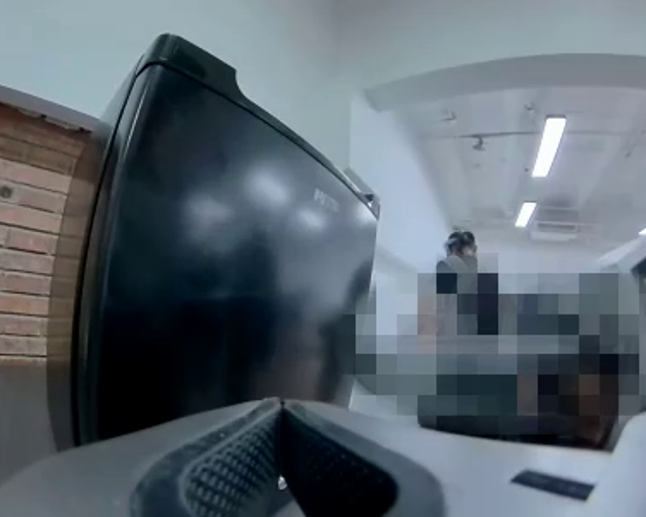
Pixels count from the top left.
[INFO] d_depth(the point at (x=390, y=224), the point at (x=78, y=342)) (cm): 223.7
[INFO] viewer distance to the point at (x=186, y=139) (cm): 14.9
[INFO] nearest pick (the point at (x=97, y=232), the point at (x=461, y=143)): point at (x=97, y=232)
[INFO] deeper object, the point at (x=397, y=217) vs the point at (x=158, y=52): point at (x=397, y=217)
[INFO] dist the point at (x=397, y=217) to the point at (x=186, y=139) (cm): 249.1
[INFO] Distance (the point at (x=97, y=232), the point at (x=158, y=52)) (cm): 13.0
